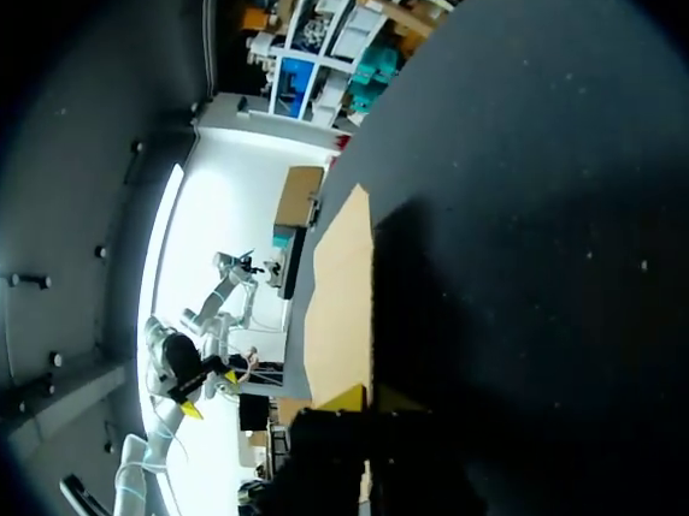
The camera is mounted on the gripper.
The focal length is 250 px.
The surface at (196, 171) is at a depth of 300.3 centimeters.
The distance from the camera to the surface at (416, 189) is 16.5 centimeters.
Comparing the surface at (258, 193) and the surface at (324, 231), the more distant object is the surface at (258, 193).
Relative to the camera, the surface at (389, 164) sits at a depth of 22.5 centimeters.
Judging by eye, the surface at (257, 214) is 318.4 centimeters from the camera.
The surface at (180, 366) lies at roughly 36.1 centimeters from the camera.
The 3D distance between the surface at (324, 231) and the surface at (258, 193) comes to 308.3 centimeters.
